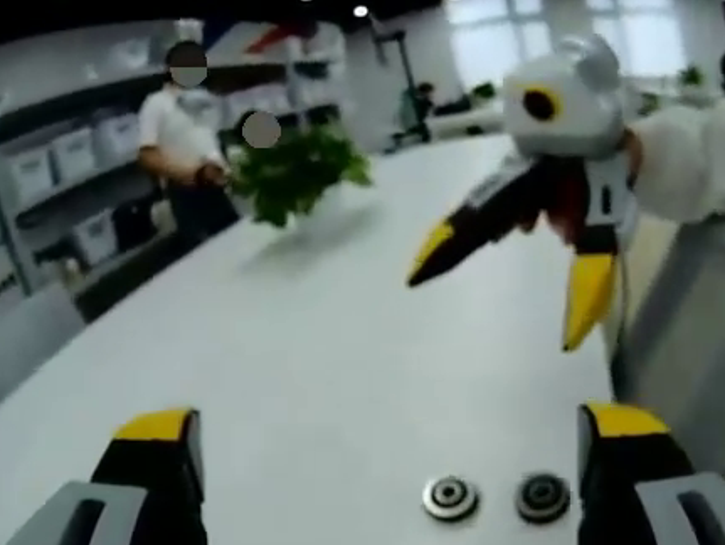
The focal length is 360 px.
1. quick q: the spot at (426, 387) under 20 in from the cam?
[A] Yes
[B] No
A
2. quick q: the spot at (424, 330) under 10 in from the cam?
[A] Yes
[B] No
B
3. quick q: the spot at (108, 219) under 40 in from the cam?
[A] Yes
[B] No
B
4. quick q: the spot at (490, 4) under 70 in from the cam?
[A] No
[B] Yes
A
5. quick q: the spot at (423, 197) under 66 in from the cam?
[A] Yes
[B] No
A
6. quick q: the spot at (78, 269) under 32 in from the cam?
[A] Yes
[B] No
B
